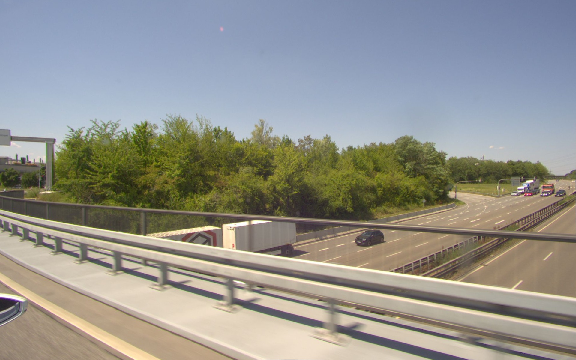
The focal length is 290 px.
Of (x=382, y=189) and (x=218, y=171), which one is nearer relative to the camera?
(x=218, y=171)

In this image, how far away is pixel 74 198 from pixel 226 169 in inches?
708

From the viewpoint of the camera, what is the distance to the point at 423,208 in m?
61.9

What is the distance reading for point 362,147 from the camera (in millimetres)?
64568

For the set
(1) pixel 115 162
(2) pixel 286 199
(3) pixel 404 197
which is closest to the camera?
(1) pixel 115 162

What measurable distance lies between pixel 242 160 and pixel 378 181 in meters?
27.6

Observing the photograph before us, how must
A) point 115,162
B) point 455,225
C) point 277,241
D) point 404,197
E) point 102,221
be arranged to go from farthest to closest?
point 404,197 > point 455,225 > point 115,162 > point 277,241 > point 102,221

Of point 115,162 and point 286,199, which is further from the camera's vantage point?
point 286,199

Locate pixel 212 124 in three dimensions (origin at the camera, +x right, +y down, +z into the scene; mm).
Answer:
(-10300, -7965, 40002)

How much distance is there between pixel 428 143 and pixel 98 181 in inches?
2961

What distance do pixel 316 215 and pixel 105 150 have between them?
28777 millimetres

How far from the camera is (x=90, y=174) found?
34.8 m

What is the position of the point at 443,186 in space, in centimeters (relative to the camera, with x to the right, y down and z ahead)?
(3901, 29, 7388)

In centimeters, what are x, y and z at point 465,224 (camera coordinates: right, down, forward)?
(2887, 612, 4792)

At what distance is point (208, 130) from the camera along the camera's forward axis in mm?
42980

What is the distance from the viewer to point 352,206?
4807cm

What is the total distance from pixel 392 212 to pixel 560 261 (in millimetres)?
27794

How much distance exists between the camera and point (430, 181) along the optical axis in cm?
6953

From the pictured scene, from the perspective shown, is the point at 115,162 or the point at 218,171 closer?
the point at 115,162

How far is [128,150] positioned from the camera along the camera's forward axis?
34.3 m

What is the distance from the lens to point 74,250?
6.68 m

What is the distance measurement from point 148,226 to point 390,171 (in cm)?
6051

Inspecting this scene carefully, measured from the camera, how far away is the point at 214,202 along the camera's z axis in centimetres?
3479
